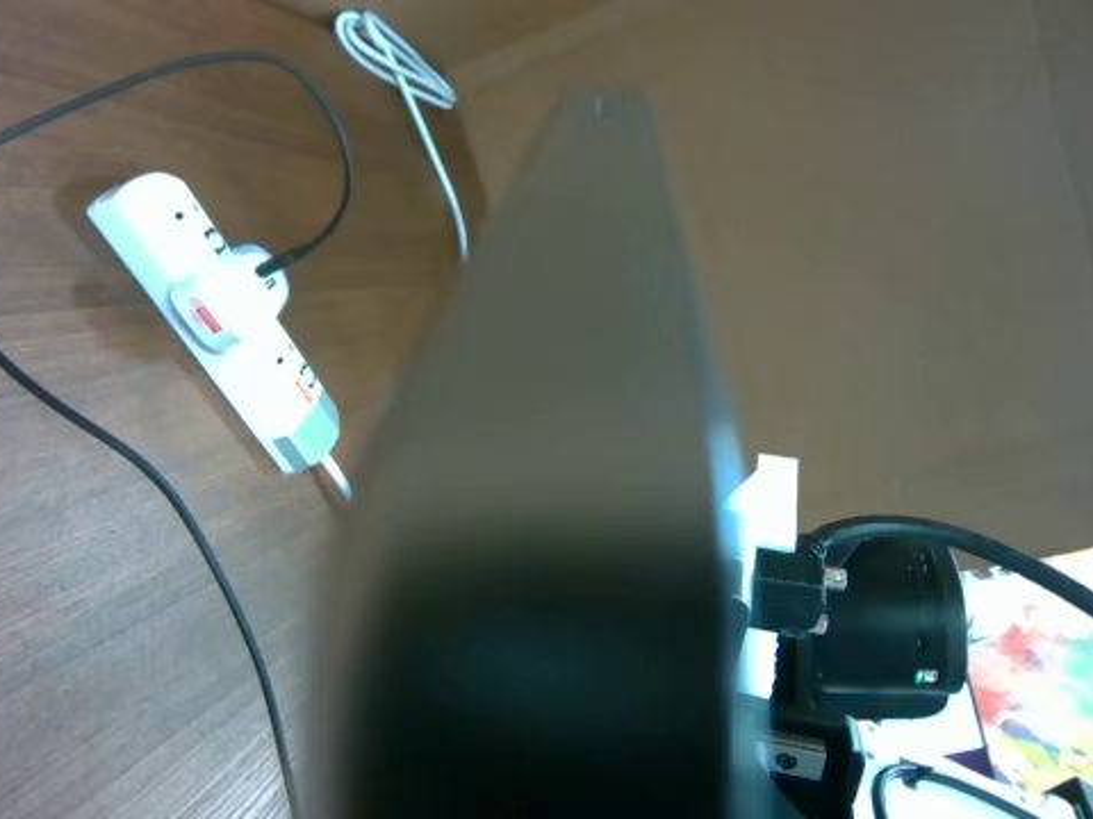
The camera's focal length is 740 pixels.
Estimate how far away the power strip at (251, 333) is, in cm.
45.1
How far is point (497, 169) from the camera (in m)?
0.908
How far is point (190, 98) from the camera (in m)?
0.508
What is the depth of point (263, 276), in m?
0.448
